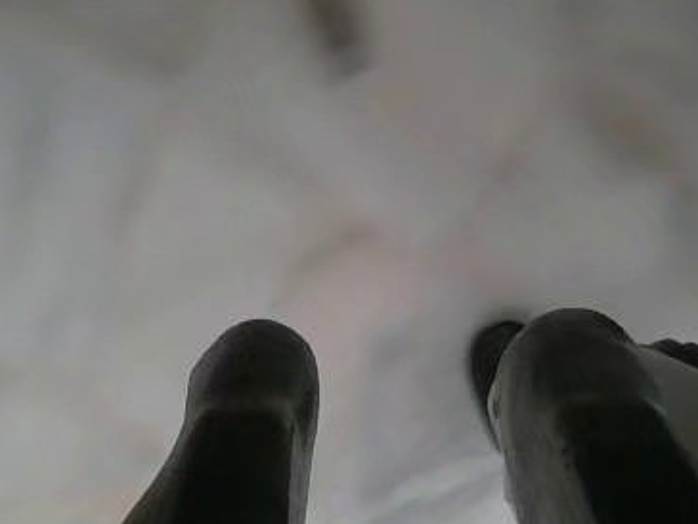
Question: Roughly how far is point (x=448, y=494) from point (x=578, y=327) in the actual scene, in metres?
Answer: About 0.545 m apart.

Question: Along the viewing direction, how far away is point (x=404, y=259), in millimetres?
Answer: 610 mm.

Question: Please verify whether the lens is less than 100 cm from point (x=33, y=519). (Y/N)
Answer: Y.

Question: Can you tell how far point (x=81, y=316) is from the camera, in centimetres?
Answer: It's 66.8 cm away.

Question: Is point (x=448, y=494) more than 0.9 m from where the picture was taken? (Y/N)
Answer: N.

